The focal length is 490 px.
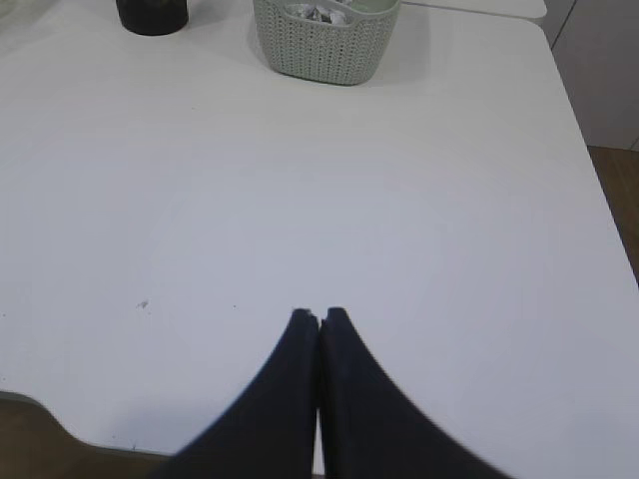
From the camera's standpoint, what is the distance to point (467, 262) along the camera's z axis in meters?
0.403

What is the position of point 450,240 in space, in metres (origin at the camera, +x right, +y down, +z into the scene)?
(0.109, 0.018, 0.415)

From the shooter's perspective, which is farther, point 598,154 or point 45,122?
point 598,154

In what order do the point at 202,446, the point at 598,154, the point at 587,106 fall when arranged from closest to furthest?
the point at 202,446 < the point at 587,106 < the point at 598,154

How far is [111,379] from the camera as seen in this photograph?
322 mm

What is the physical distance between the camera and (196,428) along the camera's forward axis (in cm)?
30.8

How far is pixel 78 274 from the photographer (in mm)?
367

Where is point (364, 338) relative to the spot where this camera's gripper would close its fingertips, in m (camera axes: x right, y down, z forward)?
(0.032, 0.060, 0.233)

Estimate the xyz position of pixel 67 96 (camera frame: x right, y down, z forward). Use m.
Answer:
(-0.252, -0.123, 0.490)

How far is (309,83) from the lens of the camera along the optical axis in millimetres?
539

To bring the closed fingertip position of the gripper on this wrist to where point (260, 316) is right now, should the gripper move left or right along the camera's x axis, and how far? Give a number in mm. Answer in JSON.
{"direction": "left", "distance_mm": 44}

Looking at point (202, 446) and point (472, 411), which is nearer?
point (202, 446)

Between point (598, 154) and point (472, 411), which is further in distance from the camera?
point (598, 154)

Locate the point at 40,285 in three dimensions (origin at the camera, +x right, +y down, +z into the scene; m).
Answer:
(-0.204, 0.048, 0.359)

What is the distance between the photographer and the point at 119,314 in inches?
13.79

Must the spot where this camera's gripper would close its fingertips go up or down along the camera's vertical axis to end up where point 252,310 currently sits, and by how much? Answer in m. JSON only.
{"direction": "down", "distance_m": 0.041}

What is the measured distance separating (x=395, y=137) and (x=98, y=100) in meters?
0.298

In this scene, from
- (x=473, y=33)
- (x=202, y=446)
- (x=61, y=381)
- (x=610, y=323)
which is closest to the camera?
(x=202, y=446)

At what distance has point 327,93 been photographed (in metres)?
0.531

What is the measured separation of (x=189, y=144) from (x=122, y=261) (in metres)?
0.137

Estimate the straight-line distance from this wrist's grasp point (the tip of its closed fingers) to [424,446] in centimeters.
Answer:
5.8

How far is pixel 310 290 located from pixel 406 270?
0.081m

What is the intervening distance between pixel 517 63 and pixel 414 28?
0.134 m

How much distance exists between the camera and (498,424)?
1.064ft

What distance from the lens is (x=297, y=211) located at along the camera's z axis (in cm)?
42.3

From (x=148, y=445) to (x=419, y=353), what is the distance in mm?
187

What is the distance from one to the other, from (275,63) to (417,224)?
0.247 meters
